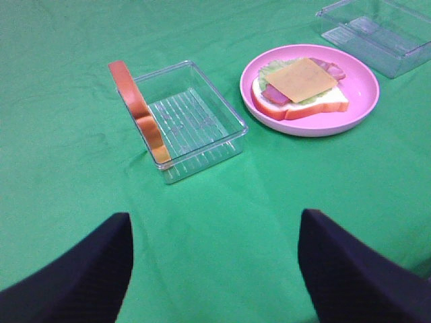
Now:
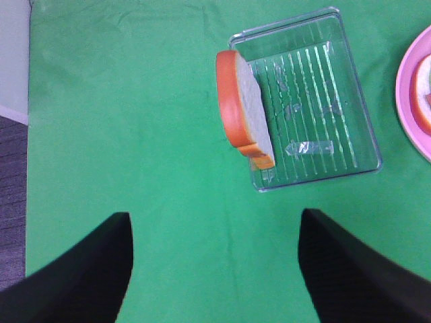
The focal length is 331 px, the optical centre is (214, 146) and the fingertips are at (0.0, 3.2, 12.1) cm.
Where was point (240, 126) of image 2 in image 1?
[138, 101]
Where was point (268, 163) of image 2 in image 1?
[165, 157]
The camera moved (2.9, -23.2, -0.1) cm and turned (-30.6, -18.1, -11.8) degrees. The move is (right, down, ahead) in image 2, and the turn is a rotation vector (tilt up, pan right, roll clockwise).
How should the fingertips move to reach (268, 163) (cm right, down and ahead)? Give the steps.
Same point in image 1: (165, 157)
Lens distortion: small
Corrected for the turn = (165, 157) rotated by (30.6, 18.1, 11.8) degrees = (292, -36)
Shift in y = -36 - 163 = -199 px
Pixels from centre = -36 - 146 = -182 px
Depth = (focal length × move down - pixels from centre × move ahead) / shift = (331 × (-23.2) - (-182) × (-0.1)) / (-199) = (-7679.2 - 18.2) / (-199) = -7697.4 / (-199) = 38.7 cm
Right of the camera = (x - centre x) × depth / focal length = (268 - 214) × 38.7 / 331 = 6.3 cm
Down from the camera = (y - centre y) × depth / focal length = (163 - 146) × 38.7 / 331 = 2.0 cm
Offset = (right, down, depth) - fingertips = (6.3, 2.0, 38.7) - (0.0, 3.2, 12.1) = (6.3, -1.2, 26.6) cm
Between the fingers? no
